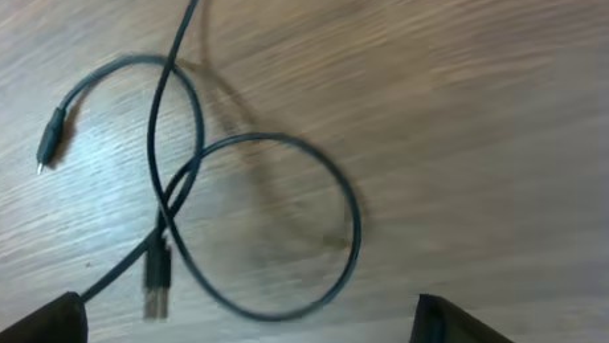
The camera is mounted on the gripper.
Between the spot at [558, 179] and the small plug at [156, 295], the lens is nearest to the spot at [558, 179].
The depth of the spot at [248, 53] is 20.7 centimetres.
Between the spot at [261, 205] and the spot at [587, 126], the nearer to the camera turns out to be the spot at [587, 126].
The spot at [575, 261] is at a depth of 18.0 centimetres.
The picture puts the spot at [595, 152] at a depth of 17.5 centimetres.
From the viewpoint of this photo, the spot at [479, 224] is 18.7 centimetres away.
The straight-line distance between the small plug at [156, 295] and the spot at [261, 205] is 8.1 centimetres.
